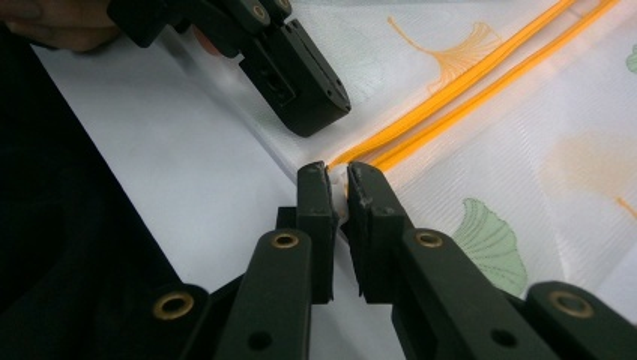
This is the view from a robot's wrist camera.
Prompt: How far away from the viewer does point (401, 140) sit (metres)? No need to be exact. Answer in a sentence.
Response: The distance between the lens and point (401, 140) is 0.14 metres.

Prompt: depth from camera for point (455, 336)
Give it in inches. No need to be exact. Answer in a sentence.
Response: Point (455, 336) appears at a camera distance of 2 inches.

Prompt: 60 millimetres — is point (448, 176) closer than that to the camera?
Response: no

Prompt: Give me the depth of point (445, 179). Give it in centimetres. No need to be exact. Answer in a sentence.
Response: Along the camera's viewing axis, point (445, 179) is 13 centimetres out.

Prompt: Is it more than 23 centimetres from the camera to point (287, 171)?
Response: no

